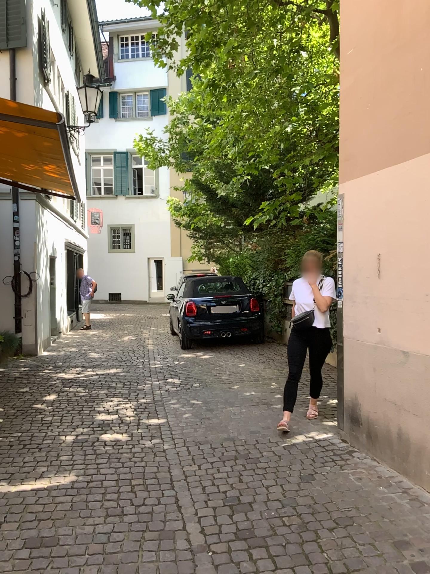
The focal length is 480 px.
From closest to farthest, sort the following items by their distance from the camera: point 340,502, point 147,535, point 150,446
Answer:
point 147,535 < point 340,502 < point 150,446

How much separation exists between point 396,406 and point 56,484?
2.42 meters

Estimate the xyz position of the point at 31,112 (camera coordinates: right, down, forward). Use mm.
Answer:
(-1485, -1392, 3850)

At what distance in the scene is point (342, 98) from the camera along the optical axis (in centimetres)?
402

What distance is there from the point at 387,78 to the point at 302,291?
193 cm

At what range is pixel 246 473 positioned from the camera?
11.3ft

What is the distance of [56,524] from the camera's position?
2758mm

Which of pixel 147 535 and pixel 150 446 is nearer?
pixel 147 535

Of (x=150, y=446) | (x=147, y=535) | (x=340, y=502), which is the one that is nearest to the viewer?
(x=147, y=535)

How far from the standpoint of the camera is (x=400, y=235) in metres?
3.29

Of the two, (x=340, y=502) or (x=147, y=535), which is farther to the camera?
(x=340, y=502)

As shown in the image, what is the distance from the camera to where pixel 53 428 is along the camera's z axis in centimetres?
446

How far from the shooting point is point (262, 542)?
8.46 feet

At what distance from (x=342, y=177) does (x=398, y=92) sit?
89 centimetres

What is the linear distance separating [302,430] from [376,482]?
3.60 feet

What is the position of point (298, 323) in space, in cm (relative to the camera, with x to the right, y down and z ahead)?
(76, 35, 446)

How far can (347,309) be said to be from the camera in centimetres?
396

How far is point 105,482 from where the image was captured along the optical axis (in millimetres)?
3322

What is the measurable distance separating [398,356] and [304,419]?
4.88 feet

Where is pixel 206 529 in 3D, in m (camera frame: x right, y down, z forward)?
(-0.06, 1.39, 2.72)

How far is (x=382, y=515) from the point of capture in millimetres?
2791

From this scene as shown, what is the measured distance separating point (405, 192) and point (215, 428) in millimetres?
2621
